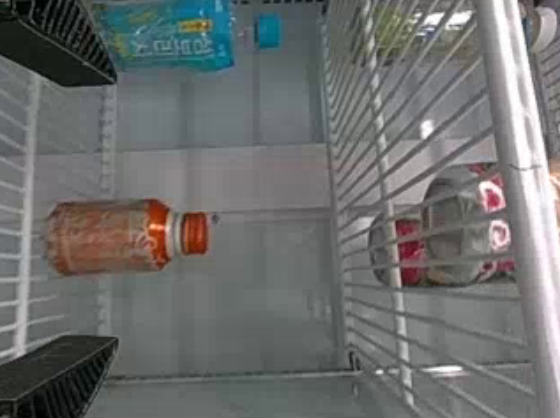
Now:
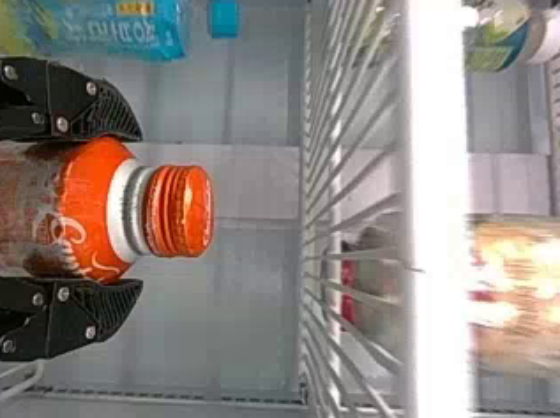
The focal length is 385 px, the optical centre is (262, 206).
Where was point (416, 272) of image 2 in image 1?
[521, 171]
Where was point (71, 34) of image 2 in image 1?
[138, 51]
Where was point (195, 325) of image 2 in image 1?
[244, 311]
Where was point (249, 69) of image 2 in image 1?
[273, 77]
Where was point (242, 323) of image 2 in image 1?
[288, 305]
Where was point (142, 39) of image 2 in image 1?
[200, 52]
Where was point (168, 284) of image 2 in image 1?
[217, 275]
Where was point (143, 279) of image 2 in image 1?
[193, 272]
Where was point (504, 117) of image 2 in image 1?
hidden
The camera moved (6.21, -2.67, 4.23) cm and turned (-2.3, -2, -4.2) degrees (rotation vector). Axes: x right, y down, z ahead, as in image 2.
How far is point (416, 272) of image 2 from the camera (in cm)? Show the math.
Match in image 1: (521, 171)
Lens distortion: small
Without the rotation = (521, 171) rotated by (2.3, 2, 4.2) degrees = (544, 174)
Parallax in x = 544 − 416 = 128 px
Pixels from centre = 544 − 262 = 282 px
Depth = (focal length × move right − pixels from centre × move ahead) / parallax = (385 × 6.21 − 282 × 4.23) / 128 = (2390.85 − 1192.86) / 128 = 1197.99 / 128 = 9.4 cm
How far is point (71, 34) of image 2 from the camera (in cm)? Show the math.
Match in image 1: (138, 51)
Lens distortion: small
Without the rotation = (138, 51) rotated by (2.3, 2, 4.2) degrees = (163, 26)
Parallax in x = 163 − 71 = 92 px
Pixels from centre = 163 − 262 = -99 px
Depth = (focal length × move right − pixels from centre × move ahead) / parallax = (385 × 6.21 − (-99) × 4.23) / 92 = (2390.85 − (-418.77)) / 92 = 2809.62 / 92 = 30.5 cm
